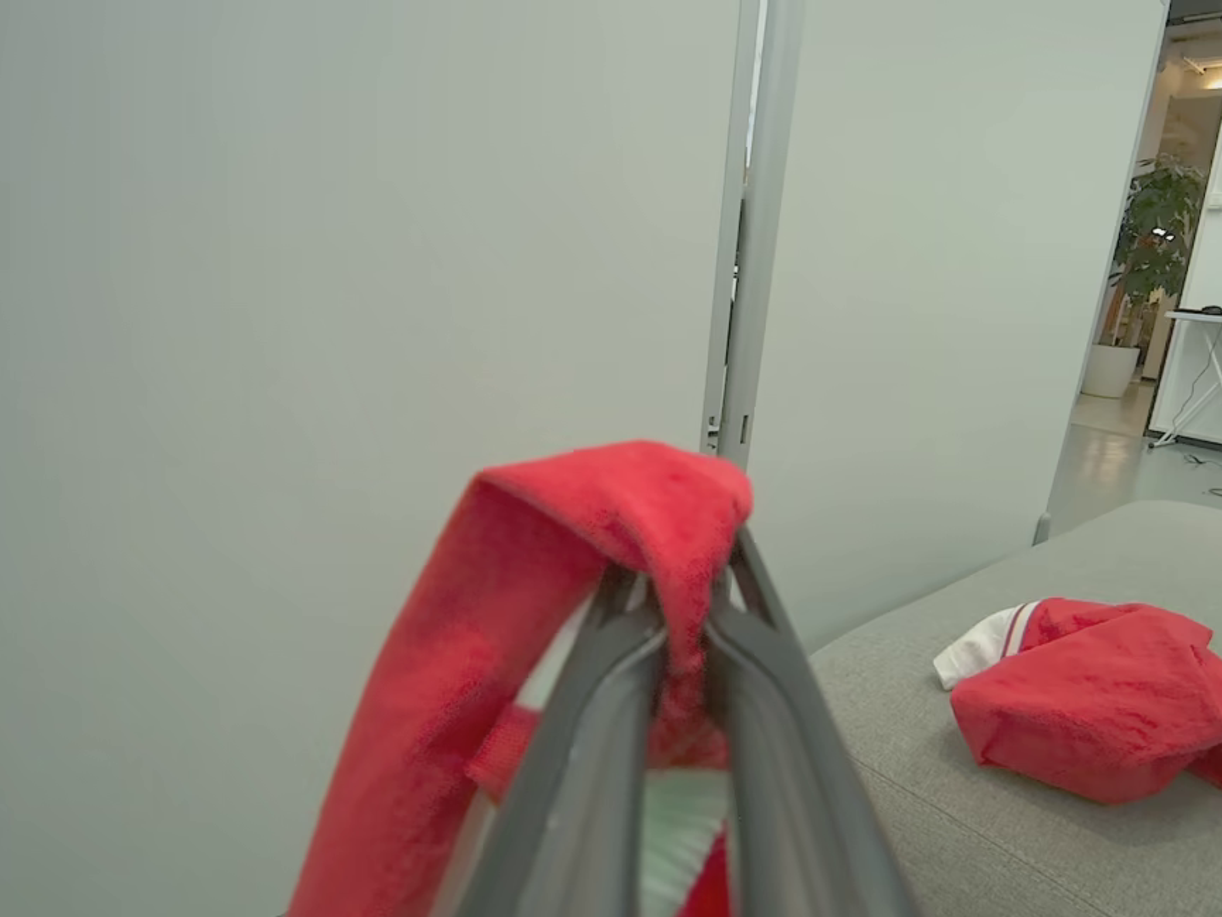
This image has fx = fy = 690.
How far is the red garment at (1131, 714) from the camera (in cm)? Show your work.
Real span ≈ 12.4 cm
Endpoints: (1122, 802), (1143, 605)
Apparent span = √((1143 - 1122)² + (802 - 605)²) = 198 px
Distance from the camera = focal length × real span / apparent span = 690 × 12.4 / 198 = 43.2 cm
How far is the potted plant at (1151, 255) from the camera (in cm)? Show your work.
Real span ≈ 135.0 cm
Endpoints: (1118, 396), (1175, 158)
Apparent span = √((1175 - 1118)² + (396 - 158)²) = 245 px
Distance from the camera = focal length × real span / apparent span = 690 × 135.0 / 245 = 380.2 cm
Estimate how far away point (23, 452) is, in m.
0.397
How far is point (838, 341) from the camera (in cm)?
87.0
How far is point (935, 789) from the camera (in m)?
0.456
